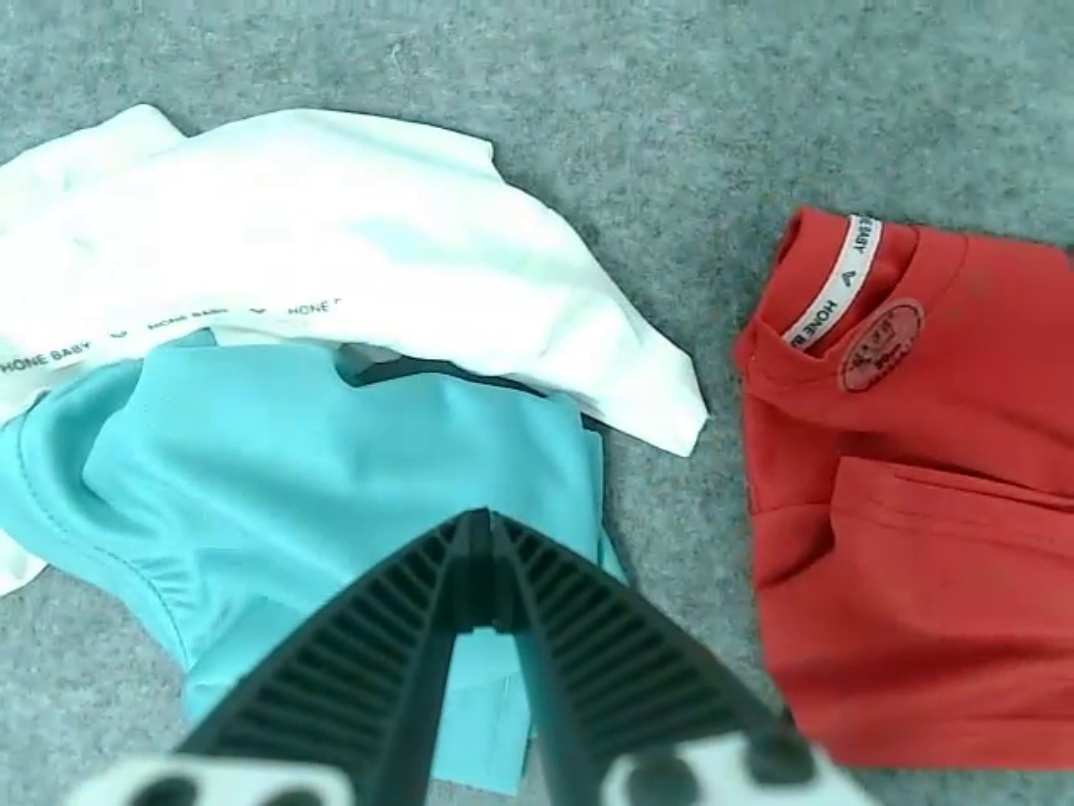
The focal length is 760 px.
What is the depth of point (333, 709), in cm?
8.6
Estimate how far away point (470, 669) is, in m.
0.236
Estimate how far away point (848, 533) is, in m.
0.255
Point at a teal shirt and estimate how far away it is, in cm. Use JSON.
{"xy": [321, 487], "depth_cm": 21.6}
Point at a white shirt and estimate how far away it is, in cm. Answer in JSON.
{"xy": [334, 254], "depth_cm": 22.3}
